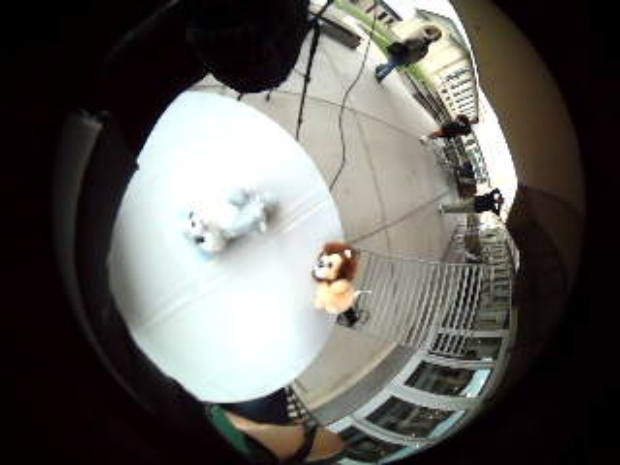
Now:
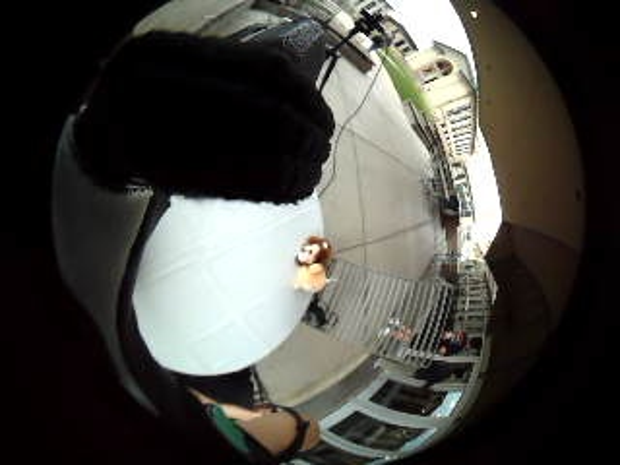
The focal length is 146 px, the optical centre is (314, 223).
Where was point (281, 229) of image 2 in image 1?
[290, 242]
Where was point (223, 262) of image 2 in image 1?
[225, 297]
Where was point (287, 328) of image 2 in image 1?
[315, 349]
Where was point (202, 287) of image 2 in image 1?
[208, 327]
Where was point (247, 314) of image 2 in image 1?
[266, 346]
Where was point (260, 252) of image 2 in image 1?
[268, 277]
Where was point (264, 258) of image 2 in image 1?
[274, 283]
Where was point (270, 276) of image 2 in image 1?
[285, 301]
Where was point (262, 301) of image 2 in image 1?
[281, 329]
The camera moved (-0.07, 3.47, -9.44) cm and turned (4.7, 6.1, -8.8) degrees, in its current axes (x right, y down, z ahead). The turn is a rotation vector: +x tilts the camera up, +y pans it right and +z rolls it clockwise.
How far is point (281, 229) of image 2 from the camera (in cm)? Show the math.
Match in image 1: (290, 242)
Lens distortion: small
Corrected for the turn = (290, 242) rotated by (-4.7, -6.1, 8.8) degrees = (270, 250)
Shift in y = 250 − 229 = 21 px
Pixels from centre = 250 − 223 = 27 px
Depth = (focal length × move down − pixels from centre × move ahead) / shift = (146 × 3.47 − 27 × (-9.44)) / 21 = (506.62 − (-254.88)) / 21 = 761.5 / 21 = 36.3 cm
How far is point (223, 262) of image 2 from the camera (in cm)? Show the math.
Match in image 1: (225, 297)
Lens distortion: too large to triangulate
Depth by eye ≈ 28.0 cm
